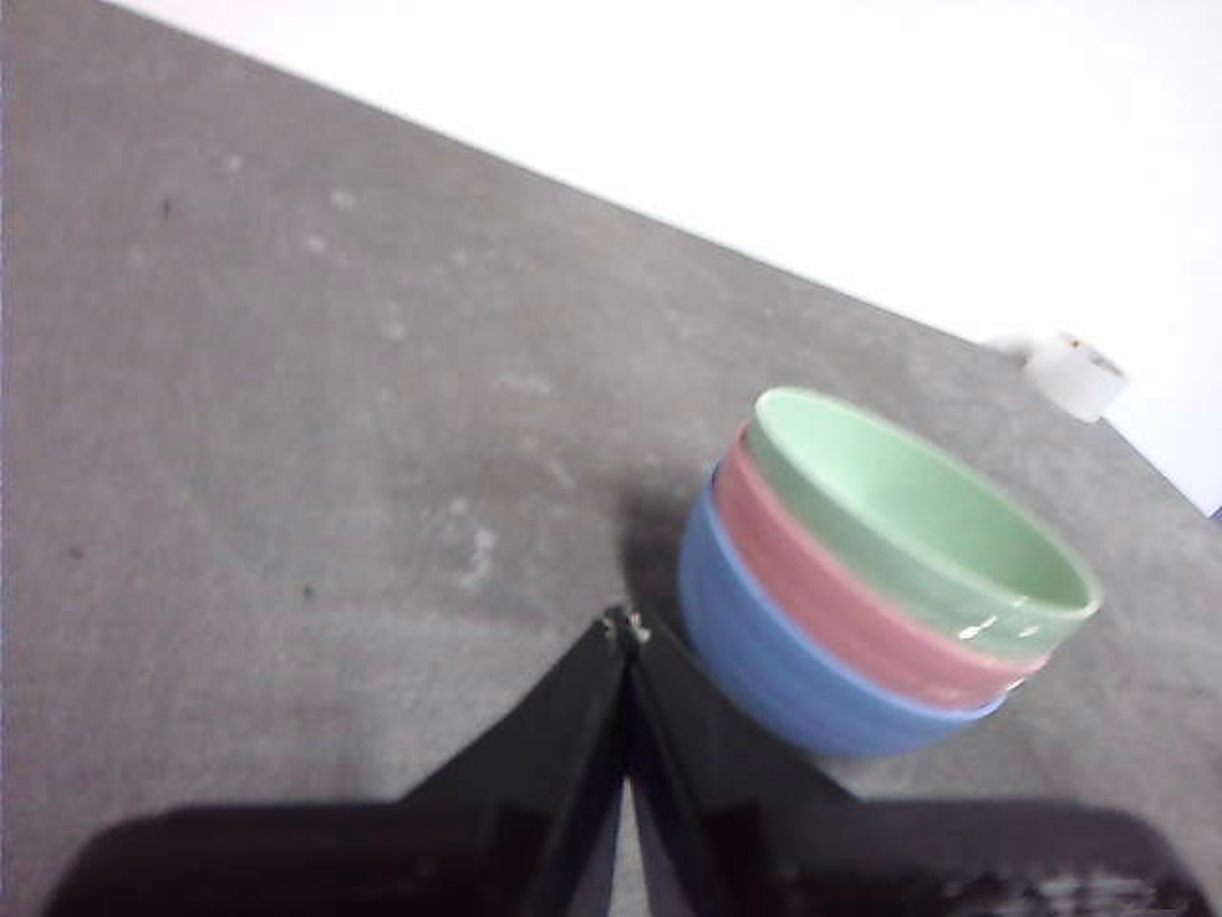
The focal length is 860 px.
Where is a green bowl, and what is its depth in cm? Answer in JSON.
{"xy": [909, 516], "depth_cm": 42.2}
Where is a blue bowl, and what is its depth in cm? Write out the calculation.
Position in the image: (760, 658)
Opposite edges: (680, 560), (927, 743)
Size in pixels = √((927 - 680)² + (743 - 560)²) = 307 px
True size ≈ 11.6 cm
Distance from the camera = focal length · true size / size in pixels = 860 · 11.6 / 307 = 32.5 cm
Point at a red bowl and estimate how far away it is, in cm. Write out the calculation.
Position in the image: (913, 660)
Opposite edges: (716, 489), (995, 696)
Size in pixels = √((995 - 716)² + (696 - 489)²) = 347 px
True size ≈ 12.4 cm
Distance from the camera = focal length · true size / size in pixels = 860 · 12.4 / 347 = 30.7 cm
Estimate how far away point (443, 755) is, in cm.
29.1
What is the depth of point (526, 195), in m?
0.738
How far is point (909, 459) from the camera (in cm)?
41.8
